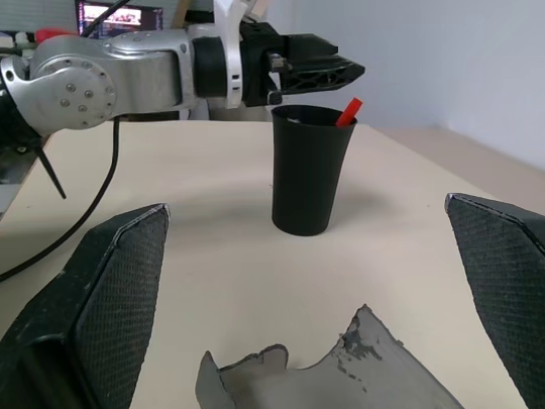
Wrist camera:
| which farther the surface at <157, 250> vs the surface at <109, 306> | surface at <157, 250> |
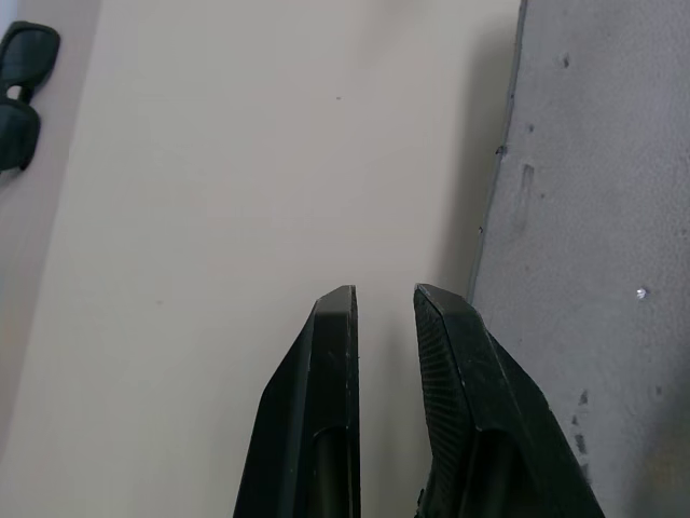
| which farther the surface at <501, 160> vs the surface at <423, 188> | surface at <423, 188> |
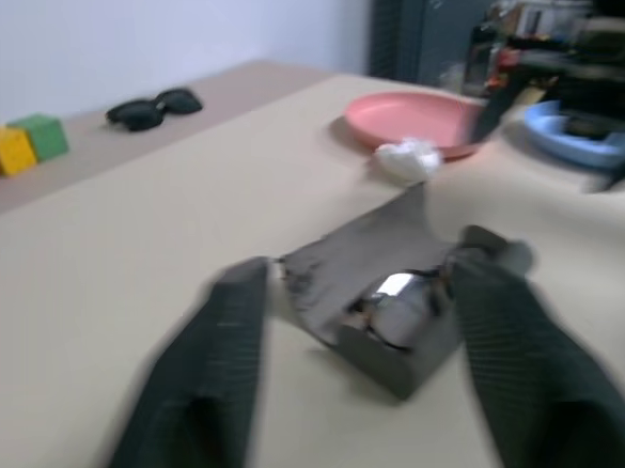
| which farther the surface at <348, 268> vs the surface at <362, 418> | surface at <348, 268> |
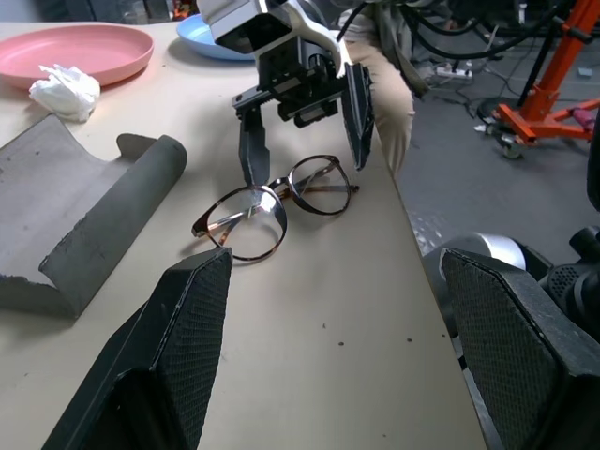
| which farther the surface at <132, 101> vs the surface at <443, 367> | surface at <132, 101> |
